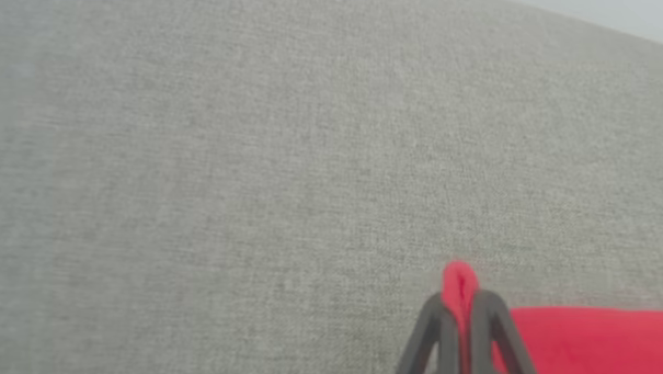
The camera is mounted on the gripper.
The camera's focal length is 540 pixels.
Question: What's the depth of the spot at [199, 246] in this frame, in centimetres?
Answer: 15.7 centimetres

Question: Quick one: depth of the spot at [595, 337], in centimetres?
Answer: 14.6 centimetres

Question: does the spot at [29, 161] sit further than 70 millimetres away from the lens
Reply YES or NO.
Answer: YES

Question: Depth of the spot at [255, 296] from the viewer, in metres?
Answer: 0.147 metres

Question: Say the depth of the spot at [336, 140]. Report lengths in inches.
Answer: 7.6 inches

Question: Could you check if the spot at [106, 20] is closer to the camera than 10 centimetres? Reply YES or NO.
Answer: NO

